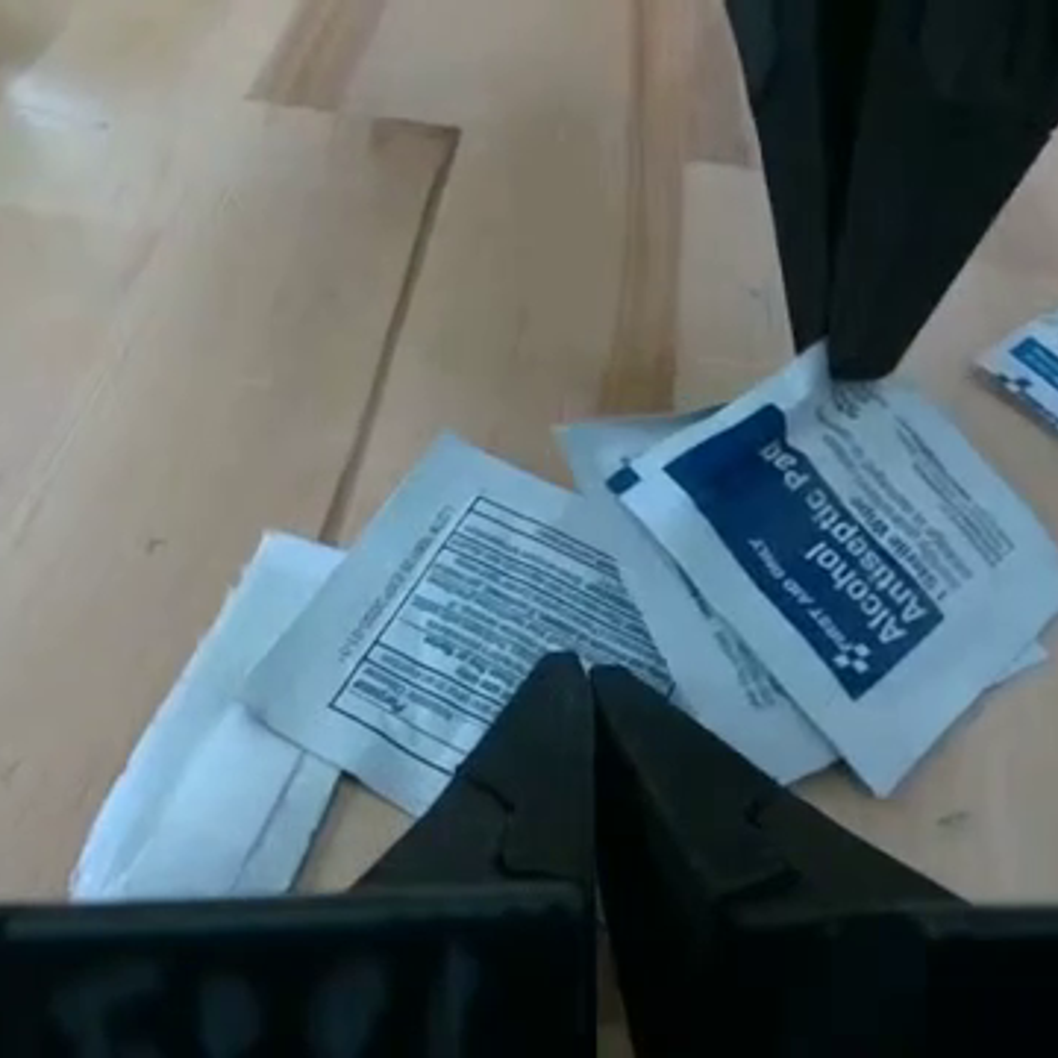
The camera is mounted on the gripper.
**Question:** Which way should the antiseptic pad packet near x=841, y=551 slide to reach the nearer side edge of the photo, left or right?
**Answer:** right

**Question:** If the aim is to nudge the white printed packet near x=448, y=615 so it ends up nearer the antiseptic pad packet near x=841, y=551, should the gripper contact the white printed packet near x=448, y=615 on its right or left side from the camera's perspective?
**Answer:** left

